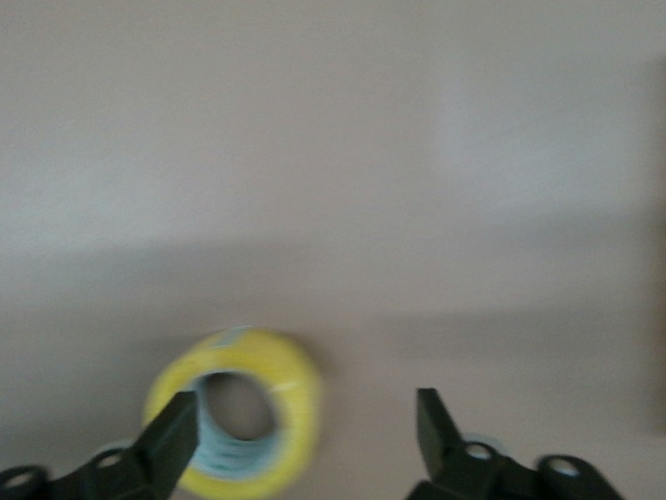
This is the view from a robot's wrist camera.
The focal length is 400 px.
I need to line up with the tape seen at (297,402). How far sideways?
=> 1.4 centimeters left.
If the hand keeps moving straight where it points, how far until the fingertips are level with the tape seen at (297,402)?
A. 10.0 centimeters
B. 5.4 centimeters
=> A. 10.0 centimeters
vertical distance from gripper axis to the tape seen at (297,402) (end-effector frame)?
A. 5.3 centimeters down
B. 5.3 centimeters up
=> A. 5.3 centimeters down
